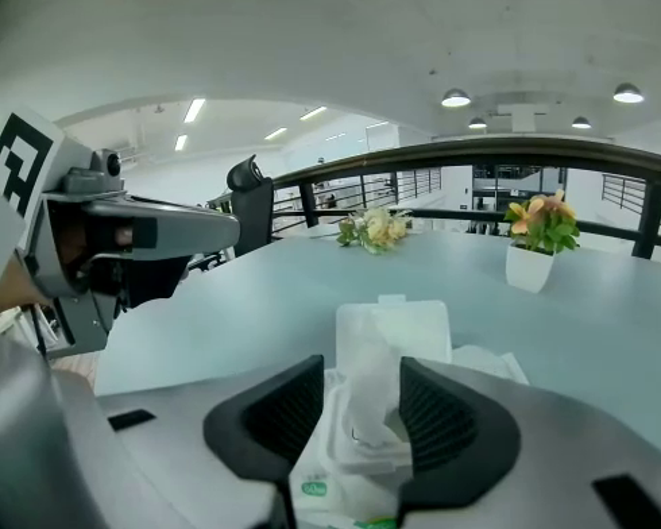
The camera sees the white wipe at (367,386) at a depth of 4.7 in.
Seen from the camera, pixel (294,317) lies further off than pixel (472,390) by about 9.2 in.
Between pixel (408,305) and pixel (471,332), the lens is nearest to pixel (408,305).
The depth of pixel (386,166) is 26.4 in.
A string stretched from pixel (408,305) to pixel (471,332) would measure 4.5 in.
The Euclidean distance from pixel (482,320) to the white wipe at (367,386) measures 6.9 in.
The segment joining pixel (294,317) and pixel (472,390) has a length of 10.1 in.
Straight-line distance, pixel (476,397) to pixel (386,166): 29.6 in.
